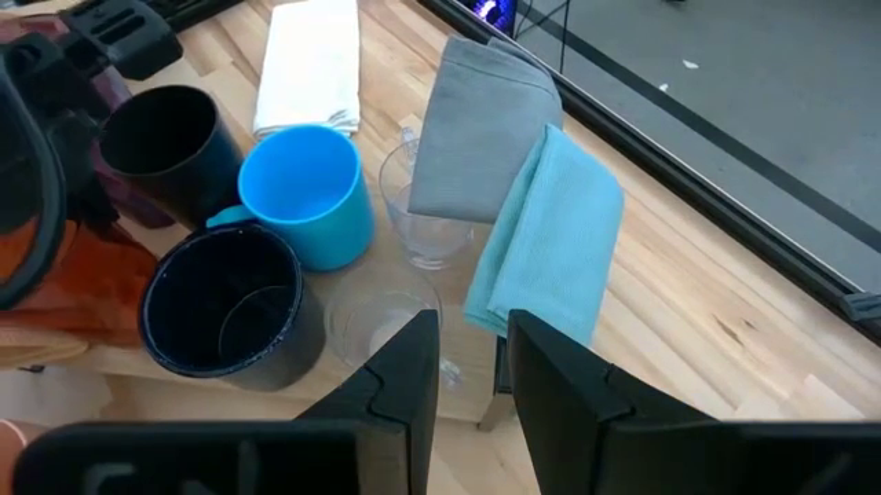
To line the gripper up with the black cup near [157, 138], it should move 21.1 cm left and 1.9 cm up.
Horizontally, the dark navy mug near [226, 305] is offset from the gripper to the left.
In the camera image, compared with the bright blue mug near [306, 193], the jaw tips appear lower.
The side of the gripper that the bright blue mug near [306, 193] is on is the left.
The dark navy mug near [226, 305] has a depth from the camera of 35.6 cm.
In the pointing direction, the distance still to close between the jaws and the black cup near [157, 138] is 23.1 cm.
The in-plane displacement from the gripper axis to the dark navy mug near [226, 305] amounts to 17.8 cm left and 11.2 cm down.
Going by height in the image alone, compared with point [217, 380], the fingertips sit higher.
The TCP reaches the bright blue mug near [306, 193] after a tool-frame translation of 12.0 cm left, 3.2 cm down and 27.3 cm forward.
